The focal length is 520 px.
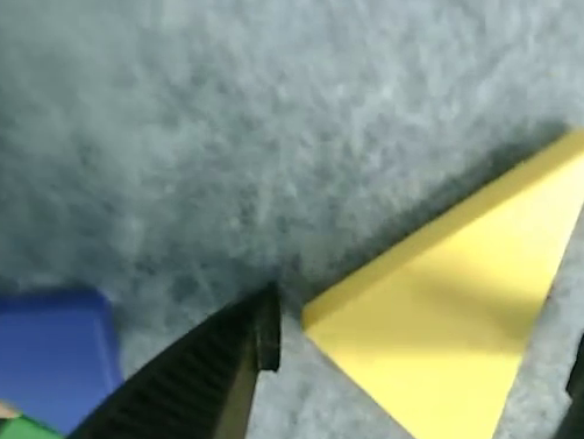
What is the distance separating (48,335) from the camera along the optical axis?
11.7cm

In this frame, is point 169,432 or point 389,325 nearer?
point 169,432

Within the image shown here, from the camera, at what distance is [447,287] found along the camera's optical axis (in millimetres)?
110

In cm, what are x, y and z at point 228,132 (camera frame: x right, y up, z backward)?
(-1.2, 1.7, -10.3)

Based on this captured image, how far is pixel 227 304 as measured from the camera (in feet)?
0.40

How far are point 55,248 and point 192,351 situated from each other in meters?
0.04

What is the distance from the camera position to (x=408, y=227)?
11.2 cm

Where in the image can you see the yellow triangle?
(456,318)

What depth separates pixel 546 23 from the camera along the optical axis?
0.301ft

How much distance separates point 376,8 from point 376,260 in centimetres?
5.2

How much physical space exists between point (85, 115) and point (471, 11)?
7.4cm

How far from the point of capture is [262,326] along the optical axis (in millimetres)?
111

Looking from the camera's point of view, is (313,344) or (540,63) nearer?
(540,63)

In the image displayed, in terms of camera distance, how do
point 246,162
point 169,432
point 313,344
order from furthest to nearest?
point 313,344 → point 246,162 → point 169,432

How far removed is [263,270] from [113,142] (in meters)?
0.04

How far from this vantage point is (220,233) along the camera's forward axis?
114 millimetres

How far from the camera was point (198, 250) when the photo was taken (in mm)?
117

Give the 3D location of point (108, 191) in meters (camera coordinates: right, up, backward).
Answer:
(-0.038, 0.006, -0.110)
